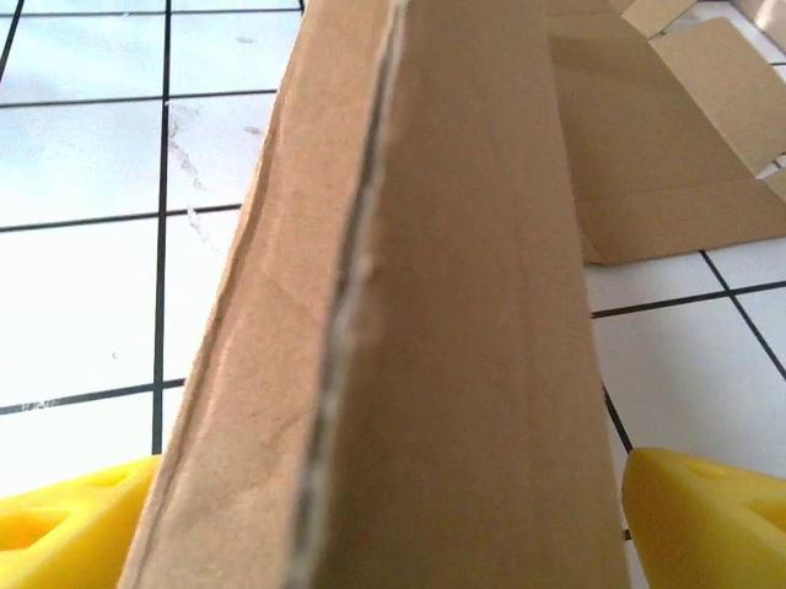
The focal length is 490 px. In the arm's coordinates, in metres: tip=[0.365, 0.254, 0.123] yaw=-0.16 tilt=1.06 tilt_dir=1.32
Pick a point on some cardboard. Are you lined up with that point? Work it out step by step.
Cardboard: pixel (457, 463)
Spot straight below the gripper: (403, 478)
Gap right in the picture ≈ 0.001 m
Gap up in the picture ≈ -0.007 m, ignoring height (the point only appears above the landing spot because of the viewpoint)
Picture right, in the arm's axes = (cos(yaw), sin(yaw)) = (cos(-0.16), sin(-0.16)) = (0.987, -0.159)
Picture up, in the arm's axes = (-sin(yaw), cos(yaw)) = (0.159, 0.987)
Move = gap right × picture right + gap up × picture up = 0.001 × (0.987, -0.159) + (-0.007) × (0.159, 0.987) = (0.000, -0.007) m
Target = tip + move = (0.365, 0.254) + (0.000, -0.007) = (0.365, 0.247) m
Length of the move = √(0.000² + (-0.007)²) = 0.007 m
Lined up (within 0.02 m)? 0.007 < 0.02, so yes
